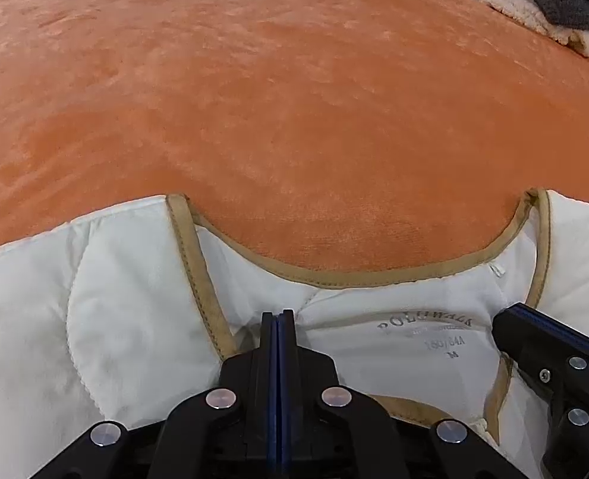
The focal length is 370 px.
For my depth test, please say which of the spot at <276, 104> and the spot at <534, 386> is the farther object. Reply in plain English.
Of the spot at <276, 104> and the spot at <534, 386>, the one with the larger depth is the spot at <276, 104>.

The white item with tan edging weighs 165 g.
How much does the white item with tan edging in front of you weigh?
165 g

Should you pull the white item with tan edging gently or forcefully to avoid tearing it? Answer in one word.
Gently

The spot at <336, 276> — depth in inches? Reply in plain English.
The camera's distance to the spot at <336, 276> comes out to 4.9 inches.

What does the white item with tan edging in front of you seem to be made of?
Soft fabric

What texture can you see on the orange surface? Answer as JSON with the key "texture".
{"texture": "finely creased"}

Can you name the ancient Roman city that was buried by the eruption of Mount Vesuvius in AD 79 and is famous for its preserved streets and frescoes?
Pompeii

